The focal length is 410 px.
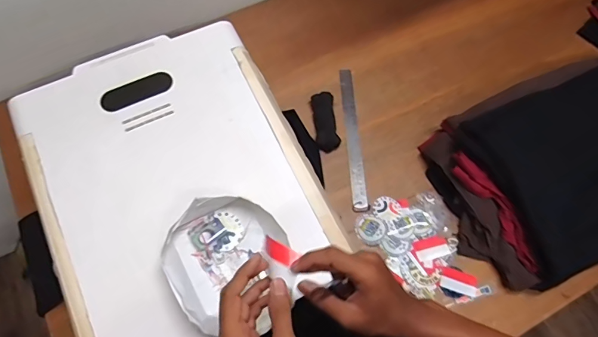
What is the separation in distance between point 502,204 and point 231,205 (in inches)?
19.48

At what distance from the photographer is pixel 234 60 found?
2.352 feet

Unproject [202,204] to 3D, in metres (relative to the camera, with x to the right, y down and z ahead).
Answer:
(-0.138, 0.051, 0.581)

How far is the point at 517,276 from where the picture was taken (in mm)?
736

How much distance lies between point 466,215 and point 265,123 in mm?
424

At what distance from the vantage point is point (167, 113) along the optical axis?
684 mm

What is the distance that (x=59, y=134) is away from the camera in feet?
2.141

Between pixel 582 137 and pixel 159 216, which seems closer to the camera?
pixel 159 216

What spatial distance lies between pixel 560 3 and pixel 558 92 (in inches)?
11.17

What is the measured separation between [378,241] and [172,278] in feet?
1.290

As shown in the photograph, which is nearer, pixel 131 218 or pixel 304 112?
pixel 131 218

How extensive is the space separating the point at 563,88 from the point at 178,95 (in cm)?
110.4

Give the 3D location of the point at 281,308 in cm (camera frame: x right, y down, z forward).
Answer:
(-1.7, 13.6, 39.7)

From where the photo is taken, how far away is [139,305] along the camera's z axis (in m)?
0.579

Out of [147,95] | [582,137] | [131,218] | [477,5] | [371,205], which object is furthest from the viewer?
[582,137]

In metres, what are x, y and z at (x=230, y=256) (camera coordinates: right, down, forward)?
(-0.099, 0.126, 0.588)

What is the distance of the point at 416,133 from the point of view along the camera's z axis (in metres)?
0.864

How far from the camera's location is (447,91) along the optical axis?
0.910 metres

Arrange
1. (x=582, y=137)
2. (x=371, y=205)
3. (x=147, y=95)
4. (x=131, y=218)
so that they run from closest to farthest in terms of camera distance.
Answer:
(x=131, y=218) < (x=147, y=95) < (x=371, y=205) < (x=582, y=137)

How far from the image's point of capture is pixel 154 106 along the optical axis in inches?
27.06

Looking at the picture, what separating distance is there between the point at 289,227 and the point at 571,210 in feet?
4.325

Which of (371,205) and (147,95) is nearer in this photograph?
(147,95)

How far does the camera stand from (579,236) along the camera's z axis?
151.3 cm
